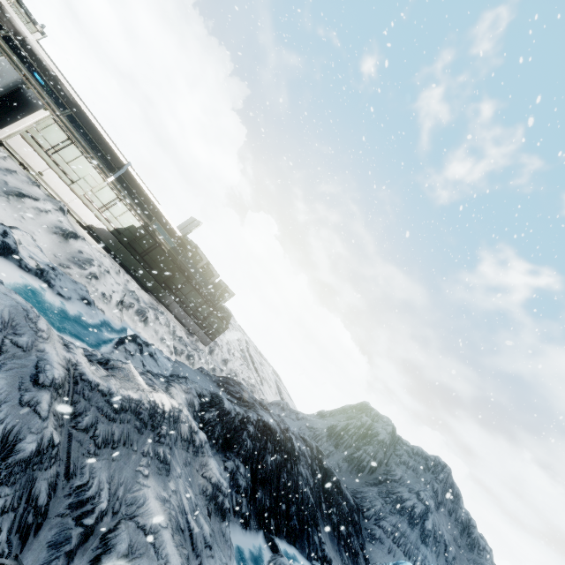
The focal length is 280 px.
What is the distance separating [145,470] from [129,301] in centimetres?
1193

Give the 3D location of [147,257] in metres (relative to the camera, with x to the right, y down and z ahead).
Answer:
(-9.32, -1.74, 19.56)

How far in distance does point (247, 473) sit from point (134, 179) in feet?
63.8

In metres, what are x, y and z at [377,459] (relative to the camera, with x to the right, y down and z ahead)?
(9.58, 17.88, 28.53)

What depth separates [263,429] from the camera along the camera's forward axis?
547 inches

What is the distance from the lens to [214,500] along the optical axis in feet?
27.2

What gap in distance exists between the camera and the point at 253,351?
55.3m

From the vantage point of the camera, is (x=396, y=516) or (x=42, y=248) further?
(x=396, y=516)

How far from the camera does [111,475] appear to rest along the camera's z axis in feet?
16.5

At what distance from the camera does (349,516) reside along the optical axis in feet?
65.4

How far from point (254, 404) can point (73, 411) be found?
11.8 meters

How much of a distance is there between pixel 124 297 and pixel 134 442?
1184 cm

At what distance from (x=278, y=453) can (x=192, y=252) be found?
15872 mm

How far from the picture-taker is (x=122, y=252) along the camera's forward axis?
61.1 feet

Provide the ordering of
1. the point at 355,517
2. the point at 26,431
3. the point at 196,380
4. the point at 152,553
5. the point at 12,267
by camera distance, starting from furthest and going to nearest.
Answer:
the point at 355,517, the point at 196,380, the point at 12,267, the point at 152,553, the point at 26,431

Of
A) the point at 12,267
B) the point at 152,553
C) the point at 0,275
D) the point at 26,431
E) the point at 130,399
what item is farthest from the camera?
the point at 12,267

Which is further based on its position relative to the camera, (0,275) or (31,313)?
(0,275)

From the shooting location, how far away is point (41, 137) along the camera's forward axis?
580 inches

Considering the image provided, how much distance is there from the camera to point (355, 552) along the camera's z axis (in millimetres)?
18156

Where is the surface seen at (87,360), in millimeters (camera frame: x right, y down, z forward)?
(-4266, 1712, 6191)

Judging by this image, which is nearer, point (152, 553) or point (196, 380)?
point (152, 553)

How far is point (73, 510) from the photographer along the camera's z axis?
4.19 meters

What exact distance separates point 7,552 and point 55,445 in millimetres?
1145
